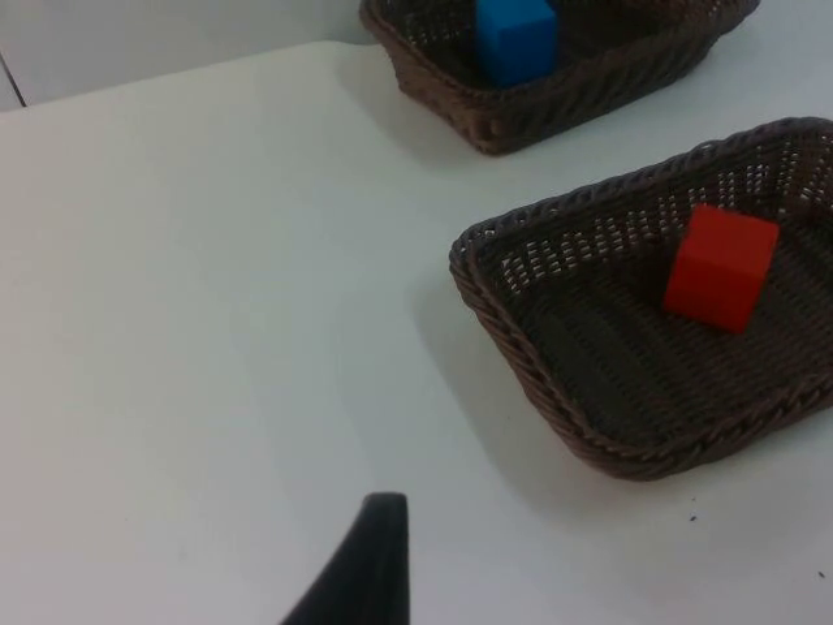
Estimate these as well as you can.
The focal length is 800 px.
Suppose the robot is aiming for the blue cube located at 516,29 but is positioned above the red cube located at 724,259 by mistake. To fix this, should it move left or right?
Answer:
left
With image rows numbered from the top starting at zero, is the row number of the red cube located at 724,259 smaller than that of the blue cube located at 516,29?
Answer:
no
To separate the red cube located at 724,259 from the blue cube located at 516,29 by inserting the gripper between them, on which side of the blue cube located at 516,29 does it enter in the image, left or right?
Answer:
right
